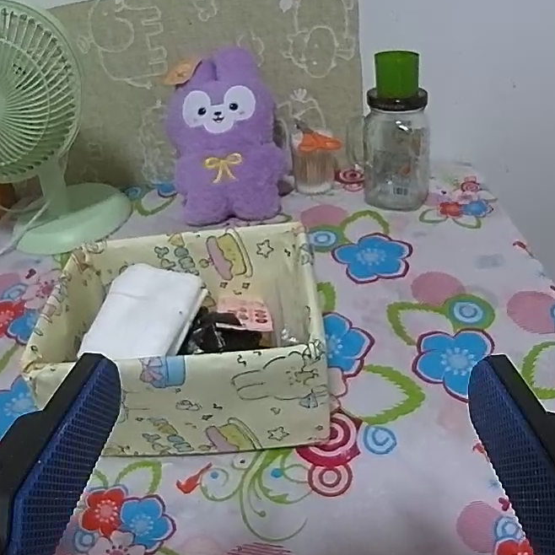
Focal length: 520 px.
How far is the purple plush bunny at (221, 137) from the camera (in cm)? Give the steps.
Actual size ≈ 12.2 cm
Edge pixels: (174, 146), (272, 128)
Apparent size = √((272 − 174)² + (146 − 128)²) = 100 px
Depth = focal length × actual size / apparent size = 520 × 12.2 / 100 = 63.4 cm
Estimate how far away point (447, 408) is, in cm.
35.5
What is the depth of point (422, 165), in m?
0.600
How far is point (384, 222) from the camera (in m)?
0.605
